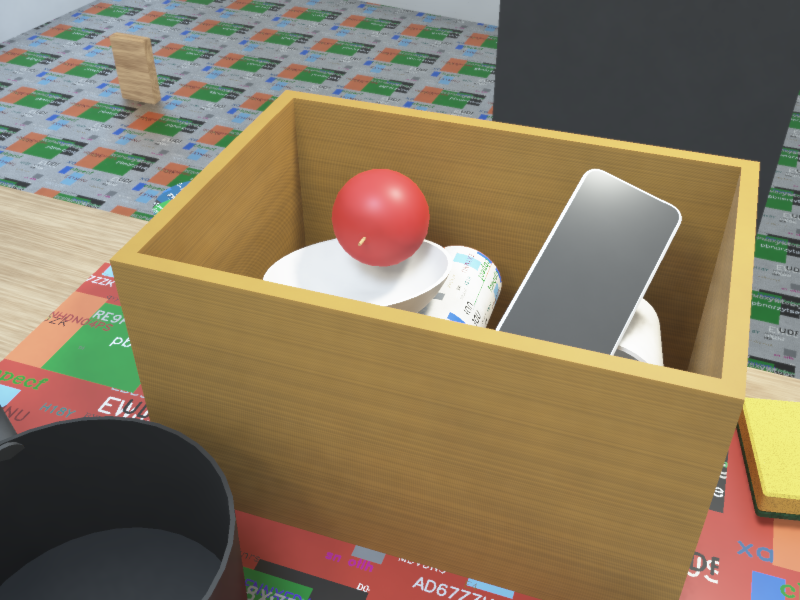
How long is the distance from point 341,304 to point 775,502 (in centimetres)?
37.0

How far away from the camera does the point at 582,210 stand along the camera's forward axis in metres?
0.619

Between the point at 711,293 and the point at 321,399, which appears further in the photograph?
the point at 711,293

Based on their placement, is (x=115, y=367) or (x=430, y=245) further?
(x=115, y=367)

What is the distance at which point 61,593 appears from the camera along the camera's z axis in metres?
0.614

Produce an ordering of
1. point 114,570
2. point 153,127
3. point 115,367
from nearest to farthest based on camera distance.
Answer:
1. point 114,570
2. point 115,367
3. point 153,127

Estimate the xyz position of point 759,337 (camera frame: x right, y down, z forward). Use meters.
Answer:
(0.920, 0.096, 2.271)

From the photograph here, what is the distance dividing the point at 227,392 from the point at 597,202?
0.287 meters

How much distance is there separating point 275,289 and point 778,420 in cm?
43.0

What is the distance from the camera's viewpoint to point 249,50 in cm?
374.1

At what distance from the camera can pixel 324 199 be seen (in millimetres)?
787

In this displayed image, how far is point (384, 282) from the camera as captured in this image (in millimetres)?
714

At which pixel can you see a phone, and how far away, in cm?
(594,266), 60.4 cm

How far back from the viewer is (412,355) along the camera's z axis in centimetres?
51.6

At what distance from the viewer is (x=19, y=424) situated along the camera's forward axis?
2.448 feet

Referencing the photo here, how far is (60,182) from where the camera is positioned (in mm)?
2893

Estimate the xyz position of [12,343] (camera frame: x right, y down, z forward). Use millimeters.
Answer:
(-362, 41, 829)

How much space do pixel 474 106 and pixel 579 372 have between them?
2.943m
